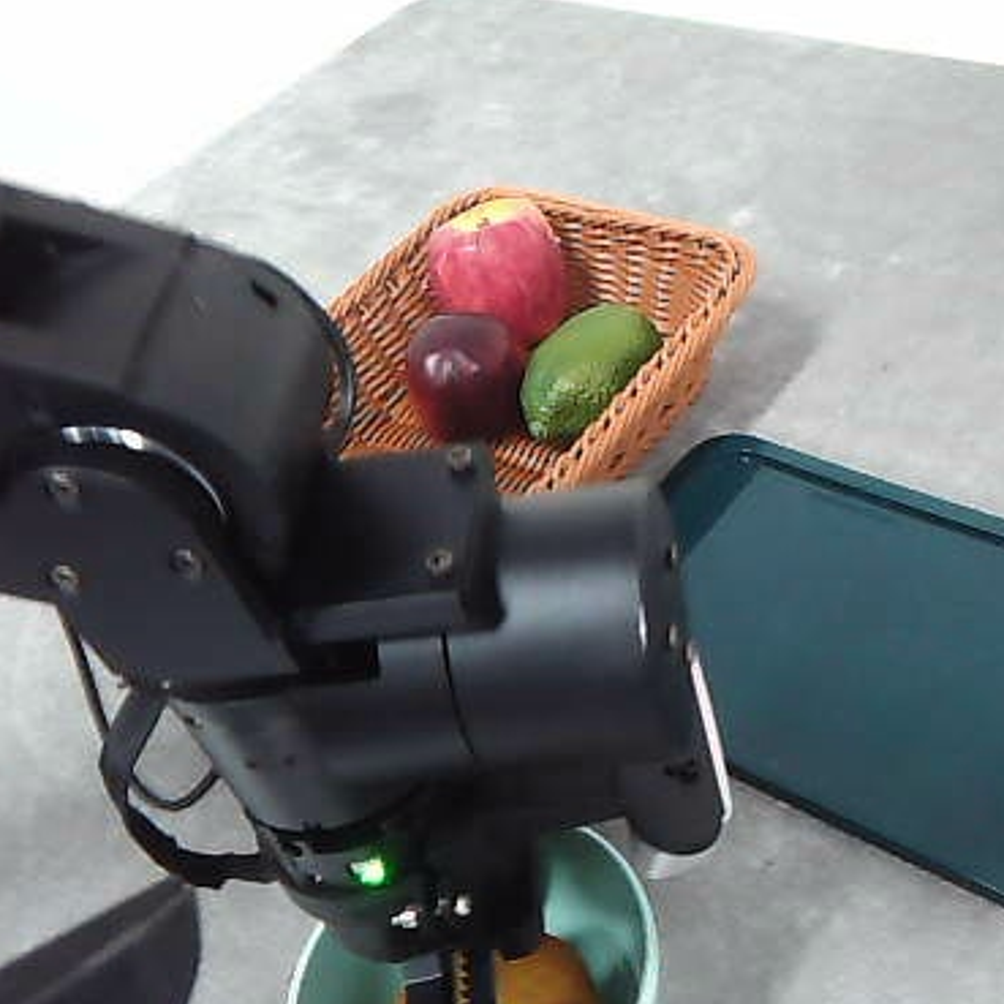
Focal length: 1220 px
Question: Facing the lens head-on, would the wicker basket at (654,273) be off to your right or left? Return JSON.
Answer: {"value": "left"}

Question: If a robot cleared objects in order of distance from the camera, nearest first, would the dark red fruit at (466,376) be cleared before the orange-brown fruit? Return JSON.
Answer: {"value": "no"}

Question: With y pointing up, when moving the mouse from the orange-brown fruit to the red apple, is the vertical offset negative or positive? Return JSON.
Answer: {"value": "positive"}

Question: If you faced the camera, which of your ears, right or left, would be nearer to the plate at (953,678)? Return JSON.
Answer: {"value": "left"}

